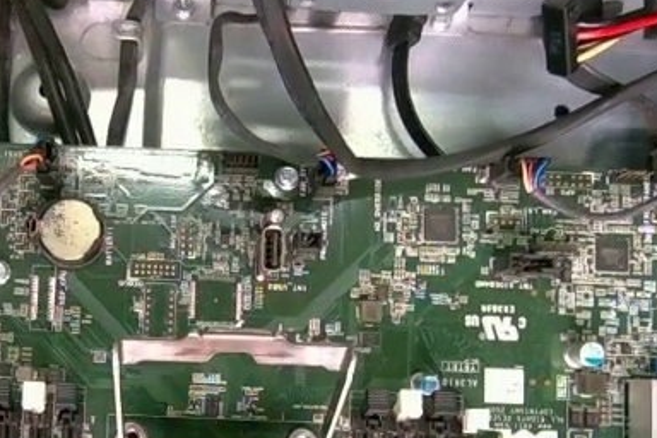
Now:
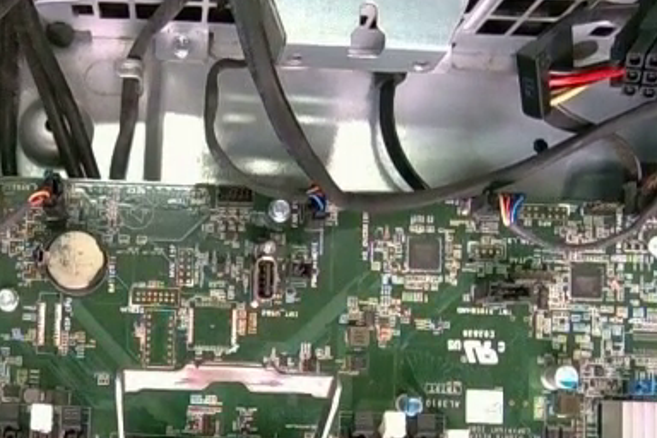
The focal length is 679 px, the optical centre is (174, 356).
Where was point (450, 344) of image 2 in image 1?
[468, 320]
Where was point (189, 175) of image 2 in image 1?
[190, 142]
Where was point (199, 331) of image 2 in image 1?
[202, 305]
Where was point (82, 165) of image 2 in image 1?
[78, 132]
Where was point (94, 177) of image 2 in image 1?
[91, 143]
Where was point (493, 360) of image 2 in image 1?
[513, 336]
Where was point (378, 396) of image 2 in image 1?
[392, 374]
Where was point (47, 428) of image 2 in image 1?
[39, 408]
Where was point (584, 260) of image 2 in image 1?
[609, 231]
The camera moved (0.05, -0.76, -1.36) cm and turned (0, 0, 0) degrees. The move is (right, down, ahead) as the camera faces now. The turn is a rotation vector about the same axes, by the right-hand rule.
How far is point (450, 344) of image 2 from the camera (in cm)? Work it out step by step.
Same point in image 1: (468, 320)
Lens distortion: small
Corrected for the turn = (468, 320) rotated by (0, 0, 0) degrees = (468, 320)
Parallax in y = 320 − 344 = -24 px
Pixels from centre = 320 − 356 = -36 px
Depth = (focal length × move down − pixels from centre × move ahead) / parallax = (679 × (-0.76) − (-36) × (-1.36)) / (-24) = (-516.04 − 48.96) / (-24) = -565 / (-24) = 23.5 cm
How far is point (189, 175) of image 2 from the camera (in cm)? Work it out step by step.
Same point in image 1: (190, 142)
Lens distortion: small
Corrected for the turn = (190, 142) rotated by (0, 0, 0) degrees = (190, 142)
Parallax in y = 142 − 175 = -33 px
Pixels from centre = 142 − 356 = -214 px
Depth = (focal length × move down − pixels from centre × move ahead) / parallax = (679 × (-0.76) − (-214) × (-1.36)) / (-33) = (-516.04 − 291.04) / (-33) = -807.08 / (-33) = 24.5 cm
